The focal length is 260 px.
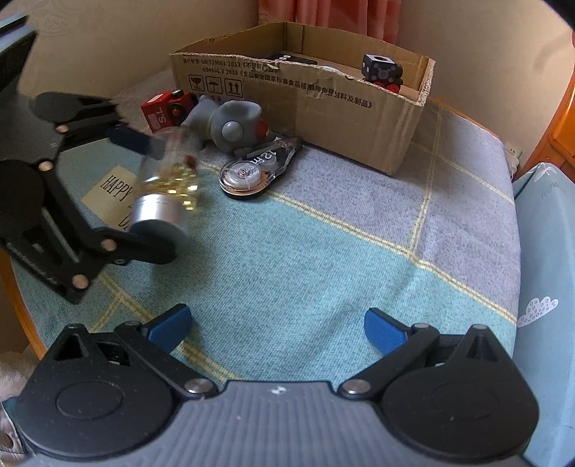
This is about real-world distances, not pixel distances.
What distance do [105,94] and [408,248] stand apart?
0.459m

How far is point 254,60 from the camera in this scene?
0.185 m

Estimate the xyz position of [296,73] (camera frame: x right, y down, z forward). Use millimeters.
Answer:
(15, -136, 179)

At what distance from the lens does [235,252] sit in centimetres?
17.4

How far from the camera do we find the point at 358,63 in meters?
0.338

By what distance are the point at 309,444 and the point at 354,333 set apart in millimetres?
115

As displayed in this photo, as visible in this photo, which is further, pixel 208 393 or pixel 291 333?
pixel 291 333

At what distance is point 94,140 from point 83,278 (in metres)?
0.121

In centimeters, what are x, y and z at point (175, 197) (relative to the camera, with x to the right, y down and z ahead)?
(-6.4, -3.1, 15.7)

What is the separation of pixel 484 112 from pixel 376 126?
100.6 cm

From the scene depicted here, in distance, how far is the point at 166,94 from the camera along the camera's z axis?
210 millimetres

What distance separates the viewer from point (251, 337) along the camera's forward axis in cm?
14.4

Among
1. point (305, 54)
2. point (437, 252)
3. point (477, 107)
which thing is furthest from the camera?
point (477, 107)

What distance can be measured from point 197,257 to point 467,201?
24.5 centimetres

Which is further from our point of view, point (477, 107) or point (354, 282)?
point (477, 107)

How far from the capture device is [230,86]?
0.714 feet

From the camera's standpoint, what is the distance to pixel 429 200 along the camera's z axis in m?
0.204

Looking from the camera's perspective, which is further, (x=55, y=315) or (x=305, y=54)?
(x=305, y=54)

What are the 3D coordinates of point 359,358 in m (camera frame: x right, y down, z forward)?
(0.046, 0.064, 0.137)

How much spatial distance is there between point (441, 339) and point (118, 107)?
16.55 inches

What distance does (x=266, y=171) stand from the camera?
20.5cm

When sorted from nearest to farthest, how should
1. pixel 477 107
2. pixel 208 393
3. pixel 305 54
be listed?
pixel 208 393 → pixel 305 54 → pixel 477 107

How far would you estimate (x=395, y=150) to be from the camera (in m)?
0.190
